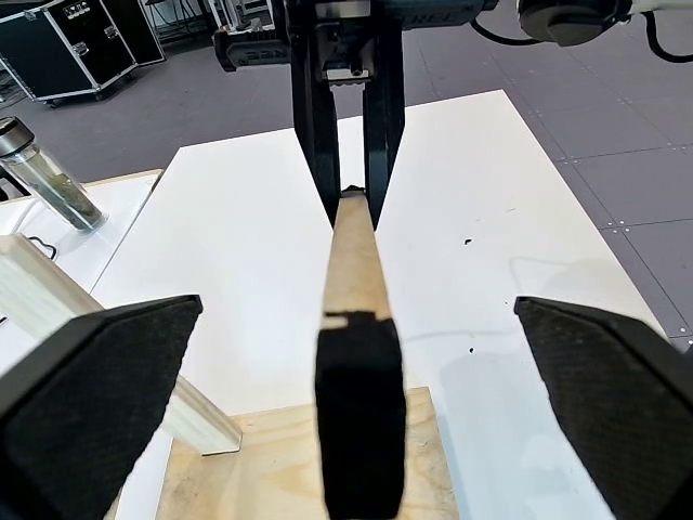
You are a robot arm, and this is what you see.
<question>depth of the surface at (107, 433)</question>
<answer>Roughly 59 mm</answer>
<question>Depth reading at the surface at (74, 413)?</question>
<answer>Roughly 52 mm</answer>
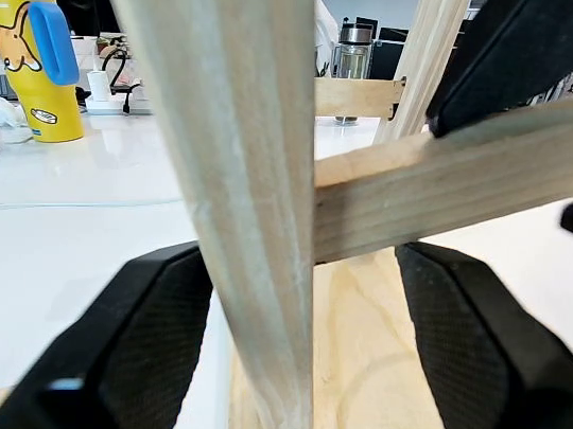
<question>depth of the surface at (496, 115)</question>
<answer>Roughly 80 mm</answer>
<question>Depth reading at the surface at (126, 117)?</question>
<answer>Roughly 661 mm</answer>
